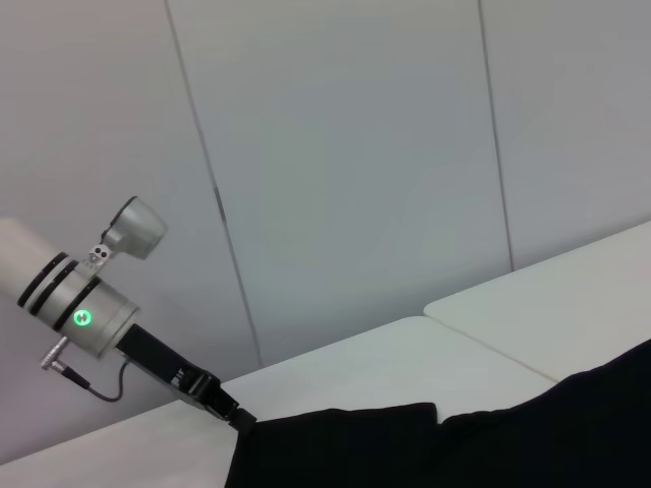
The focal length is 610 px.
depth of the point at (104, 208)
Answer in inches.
roughly 28.9 in
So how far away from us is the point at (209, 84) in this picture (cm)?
roughly 73.3 cm
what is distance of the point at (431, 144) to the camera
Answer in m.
roughly 0.838 m
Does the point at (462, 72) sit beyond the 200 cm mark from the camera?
no
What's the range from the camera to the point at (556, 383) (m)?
roughly 0.589 m
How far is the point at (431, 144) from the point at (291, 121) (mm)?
roughly 198 mm
